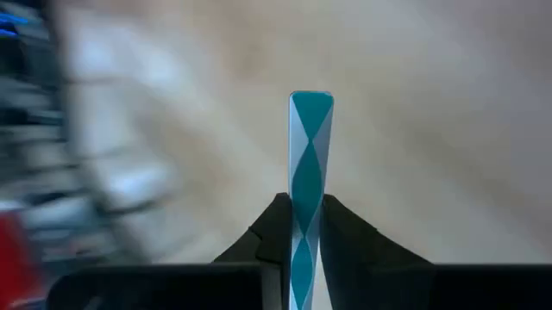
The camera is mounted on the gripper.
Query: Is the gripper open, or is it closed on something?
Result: The gripper is closed on a thin patterned strip.
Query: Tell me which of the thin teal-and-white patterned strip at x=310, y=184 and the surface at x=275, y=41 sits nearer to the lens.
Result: thin teal-and-white patterned strip at x=310, y=184
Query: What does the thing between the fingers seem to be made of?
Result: Possibly paper, card or thin plastic
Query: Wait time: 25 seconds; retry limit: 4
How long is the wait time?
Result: 25 seconds
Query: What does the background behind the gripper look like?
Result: A blurry, pale beige surface
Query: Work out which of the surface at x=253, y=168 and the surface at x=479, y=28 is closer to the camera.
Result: surface at x=479, y=28
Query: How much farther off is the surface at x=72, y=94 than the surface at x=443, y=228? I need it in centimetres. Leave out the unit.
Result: 31.0
